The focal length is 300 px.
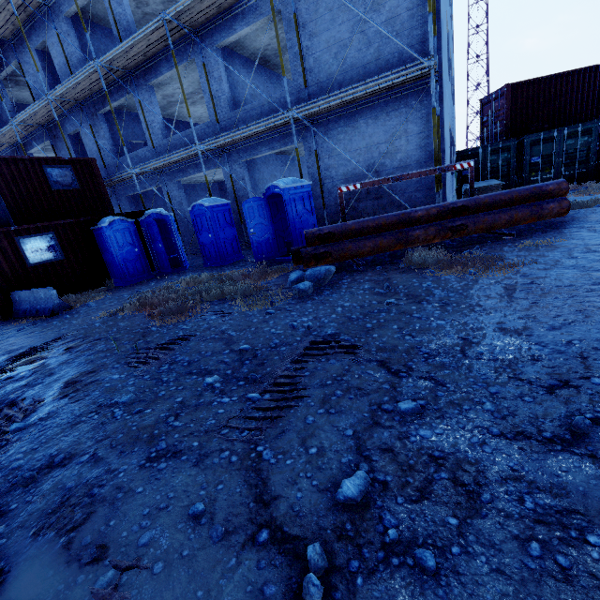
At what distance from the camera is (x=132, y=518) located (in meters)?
1.97

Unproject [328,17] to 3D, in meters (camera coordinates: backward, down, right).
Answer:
(-9.36, -8.82, 0.89)

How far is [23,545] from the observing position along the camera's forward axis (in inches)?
79.0

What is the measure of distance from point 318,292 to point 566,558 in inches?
188

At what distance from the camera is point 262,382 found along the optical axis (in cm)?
335

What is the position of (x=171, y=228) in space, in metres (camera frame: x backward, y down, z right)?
(-11.42, -2.73, -4.91)

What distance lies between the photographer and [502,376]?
2.65 metres

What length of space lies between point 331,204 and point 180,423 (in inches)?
399

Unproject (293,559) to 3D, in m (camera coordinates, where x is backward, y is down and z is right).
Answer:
(-1.56, 1.35, -0.03)

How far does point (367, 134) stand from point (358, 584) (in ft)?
36.8

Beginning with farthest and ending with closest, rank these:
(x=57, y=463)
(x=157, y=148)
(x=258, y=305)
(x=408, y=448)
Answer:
(x=157, y=148), (x=258, y=305), (x=57, y=463), (x=408, y=448)

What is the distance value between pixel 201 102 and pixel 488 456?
21457mm

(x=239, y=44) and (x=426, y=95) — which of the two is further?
(x=239, y=44)

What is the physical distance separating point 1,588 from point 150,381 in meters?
2.17

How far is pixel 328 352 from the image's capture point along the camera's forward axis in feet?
11.6

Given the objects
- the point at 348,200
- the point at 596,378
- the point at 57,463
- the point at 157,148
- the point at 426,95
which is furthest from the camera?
the point at 157,148

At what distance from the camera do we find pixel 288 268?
8.09m

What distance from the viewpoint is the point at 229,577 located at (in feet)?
5.04

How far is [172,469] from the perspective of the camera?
2303mm

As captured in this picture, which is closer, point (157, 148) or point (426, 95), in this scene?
point (426, 95)

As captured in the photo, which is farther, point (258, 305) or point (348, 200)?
point (348, 200)

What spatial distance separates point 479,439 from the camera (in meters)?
2.04

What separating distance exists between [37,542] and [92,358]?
3.30 metres
